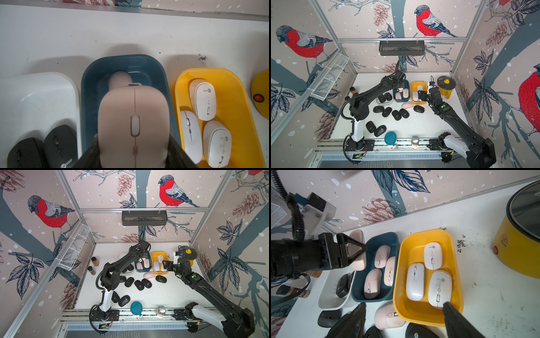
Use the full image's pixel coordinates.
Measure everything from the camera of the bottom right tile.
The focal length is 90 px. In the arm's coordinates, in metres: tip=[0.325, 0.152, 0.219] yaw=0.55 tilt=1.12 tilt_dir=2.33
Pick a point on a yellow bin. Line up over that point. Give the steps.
Yellow bin: at (416, 321)
Spot straight below the gripper: (434, 317)
Error right in the image ≈ -0.031 m
Error up in the image ≈ -0.009 m
Image right, in the arm's axes = (cos(yaw), sin(yaw)) = (cos(0.55), sin(0.55)) = (0.853, 0.523)
Image up, in the arm's axes = (-sin(yaw), cos(yaw)) = (-0.523, 0.853)
Move = error right × image right + error up × image up = -0.031 × (0.853, 0.523) + (-0.009) × (-0.523, 0.853) = (-0.022, -0.024) m
Goal = tip + move = (0.325, 0.152) + (-0.022, -0.024) = (0.303, 0.128) m
Length of the move = √((-0.022)² + (-0.024)²) = 0.033 m
Lined up before the move (within 0.02 m)? 0.033 ≥ 0.02, so no
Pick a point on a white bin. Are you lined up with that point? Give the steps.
White bin: at (329, 301)
Spot straight below the gripper: (434, 317)
Error right in the image ≈ -0.403 m
Error up in the image ≈ 0.053 m
Image right, in the arm's axes = (cos(yaw), sin(yaw)) = (cos(0.55), sin(0.55)) = (0.853, 0.523)
Image up, in the arm's axes = (-sin(yaw), cos(yaw)) = (-0.523, 0.853)
Move = error right × image right + error up × image up = -0.403 × (0.853, 0.523) + 0.053 × (-0.523, 0.853) = (-0.371, -0.166) m
Goal = tip + move = (0.325, 0.152) + (-0.371, -0.166) = (-0.046, -0.014) m
Length of the move = √((-0.371)² + (-0.166)²) = 0.406 m
Lined up (within 0.02 m)? 0.406 ≥ 0.02, so no
